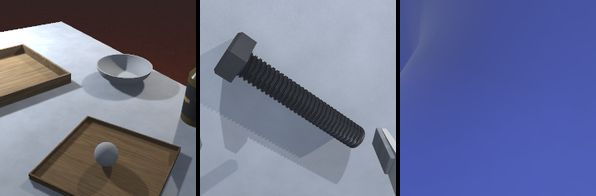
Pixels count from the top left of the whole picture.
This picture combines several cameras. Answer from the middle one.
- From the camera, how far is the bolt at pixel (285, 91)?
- Around 13 cm.
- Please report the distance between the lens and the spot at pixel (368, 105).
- Around 16 cm.
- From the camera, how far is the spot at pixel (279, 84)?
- Around 13 cm.
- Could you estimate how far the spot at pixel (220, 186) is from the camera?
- Around 20 cm.
